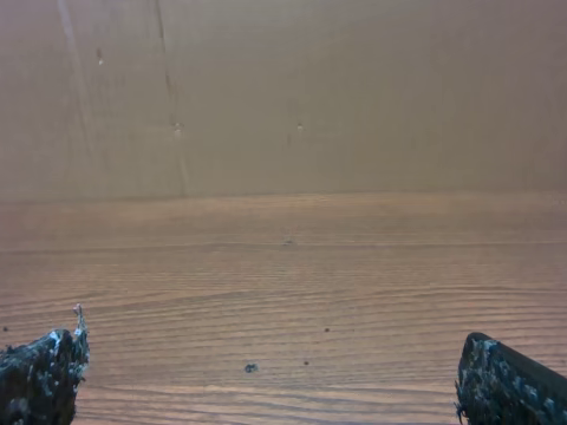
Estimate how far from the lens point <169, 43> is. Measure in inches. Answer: Somewhere near 21.4 in.
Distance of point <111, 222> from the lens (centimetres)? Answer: 56.7 cm.
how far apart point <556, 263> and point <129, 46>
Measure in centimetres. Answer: approx 61.1 cm
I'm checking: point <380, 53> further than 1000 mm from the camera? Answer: No.
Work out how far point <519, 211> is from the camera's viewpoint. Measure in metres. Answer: Close to 0.538 m.
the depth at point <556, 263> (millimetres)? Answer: It's about 422 mm away.
